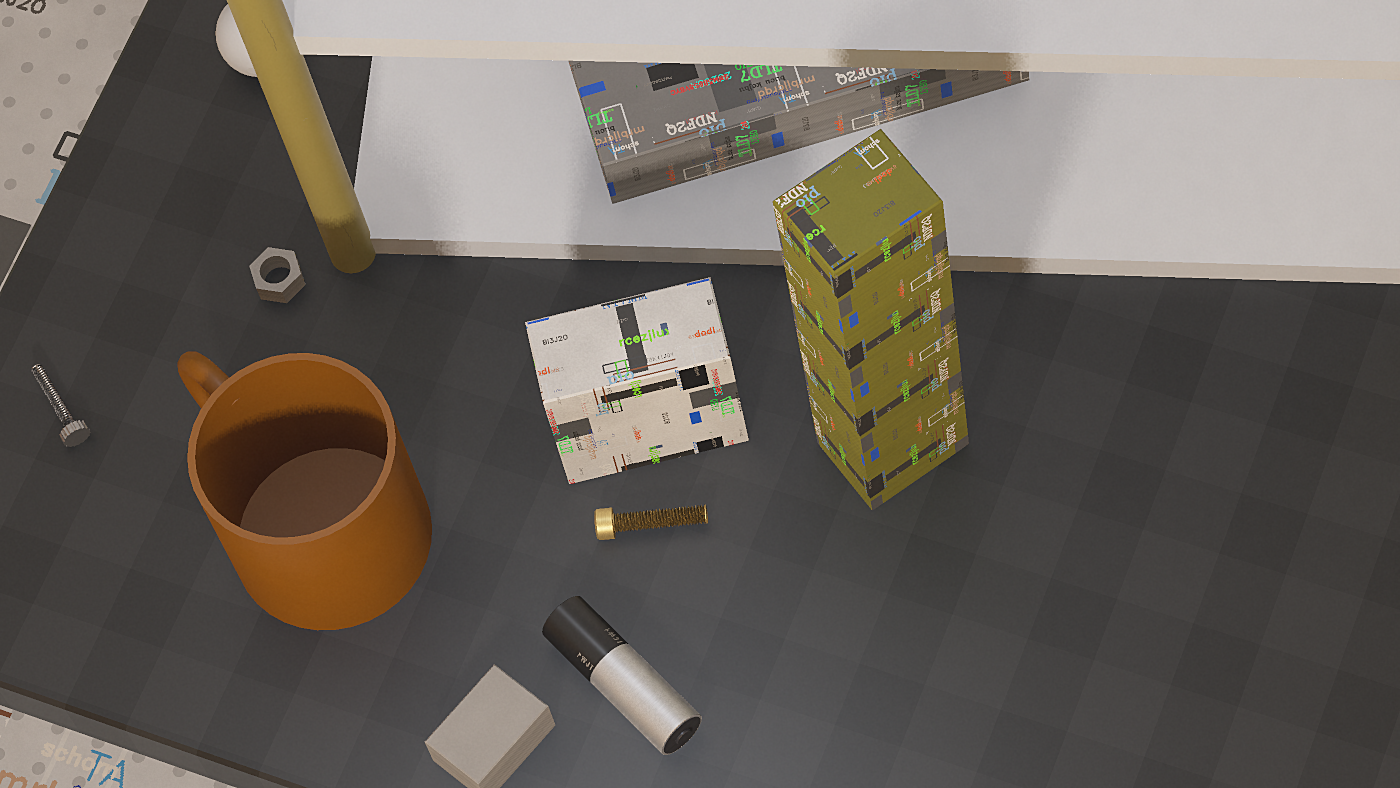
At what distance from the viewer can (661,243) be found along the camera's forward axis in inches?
65.33

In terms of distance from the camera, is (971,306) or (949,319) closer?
(949,319)

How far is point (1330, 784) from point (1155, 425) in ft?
0.54

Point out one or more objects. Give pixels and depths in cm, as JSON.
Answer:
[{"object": "bolt", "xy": [645, 519], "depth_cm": 161.3}, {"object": "box", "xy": [875, 317], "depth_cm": 147.7}]

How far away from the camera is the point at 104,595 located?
163.2 centimetres

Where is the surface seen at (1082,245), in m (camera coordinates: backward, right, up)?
(-1.639, 0.153, 0.059)

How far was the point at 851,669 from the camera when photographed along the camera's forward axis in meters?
1.58

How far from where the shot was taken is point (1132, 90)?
166.7 centimetres

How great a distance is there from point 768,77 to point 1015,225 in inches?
4.56

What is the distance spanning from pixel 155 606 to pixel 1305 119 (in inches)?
19.73

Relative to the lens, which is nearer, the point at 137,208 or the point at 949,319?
the point at 949,319

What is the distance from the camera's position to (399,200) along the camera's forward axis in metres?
1.68

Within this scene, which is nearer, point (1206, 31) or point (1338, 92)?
point (1206, 31)

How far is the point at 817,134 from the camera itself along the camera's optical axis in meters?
1.67

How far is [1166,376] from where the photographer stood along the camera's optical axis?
162.5cm

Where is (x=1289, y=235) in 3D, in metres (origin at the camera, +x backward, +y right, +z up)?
(-1.631, 0.235, 0.063)

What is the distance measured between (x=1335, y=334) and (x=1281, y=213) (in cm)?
5.4

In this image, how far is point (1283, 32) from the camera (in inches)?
58.49
